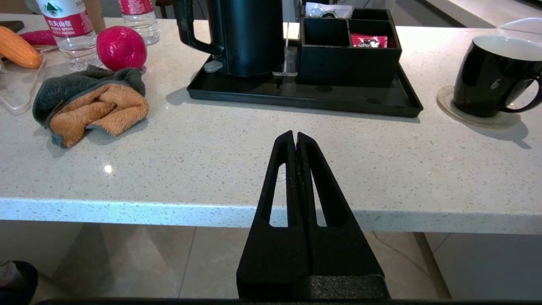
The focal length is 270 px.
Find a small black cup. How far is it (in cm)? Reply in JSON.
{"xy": [501, 66], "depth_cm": 35.5}
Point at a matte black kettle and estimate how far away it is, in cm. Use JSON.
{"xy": [245, 48], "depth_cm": 44.7}
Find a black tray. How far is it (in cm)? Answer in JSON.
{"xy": [390, 100], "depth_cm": 44.5}
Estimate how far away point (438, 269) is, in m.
1.106
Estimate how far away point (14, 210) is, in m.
0.303
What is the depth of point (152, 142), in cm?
36.3
